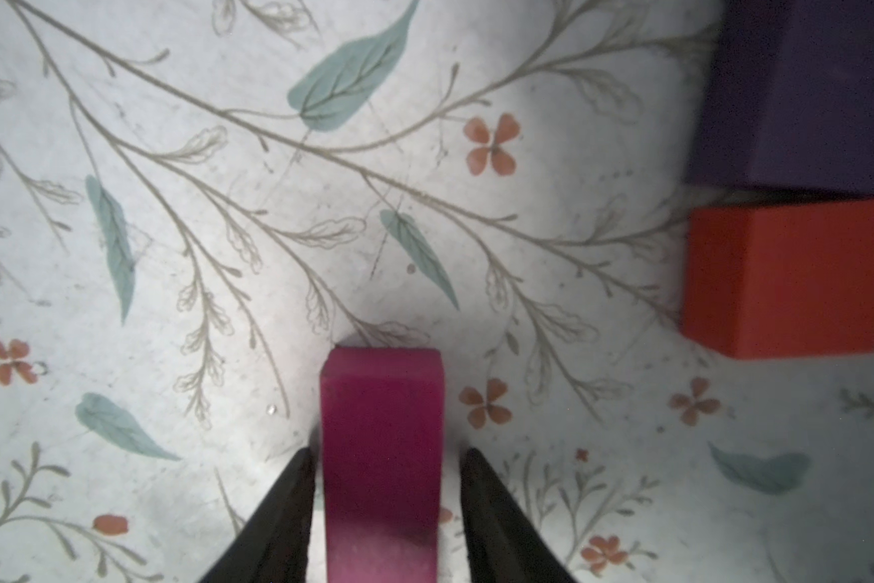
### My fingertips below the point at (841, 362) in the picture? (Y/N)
Y.

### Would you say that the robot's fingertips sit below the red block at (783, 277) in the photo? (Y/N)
Y.

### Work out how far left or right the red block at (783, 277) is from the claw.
My estimate is 7.6 centimetres to the right.

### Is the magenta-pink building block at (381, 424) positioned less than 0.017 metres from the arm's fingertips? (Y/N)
N

